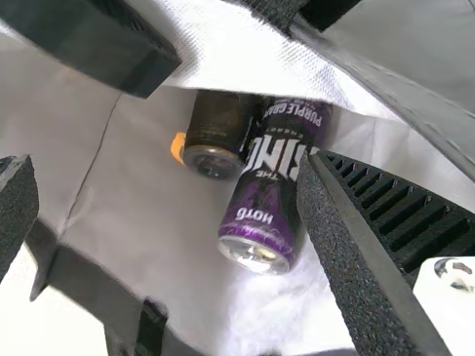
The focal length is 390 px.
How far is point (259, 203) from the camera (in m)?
0.28
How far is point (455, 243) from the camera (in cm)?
7.3
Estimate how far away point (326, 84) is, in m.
0.14
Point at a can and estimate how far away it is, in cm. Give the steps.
Pixel: (223, 115)
Edges: (188, 127), (247, 139)
Apparent size = sqrt((247 - 188)^2 + (139 - 127)^2) = 60 px
Physical size: about 5.3 cm
Depth = focal length * physical size / apparent size = 390 * 5.3 / 60 = 34.5 cm
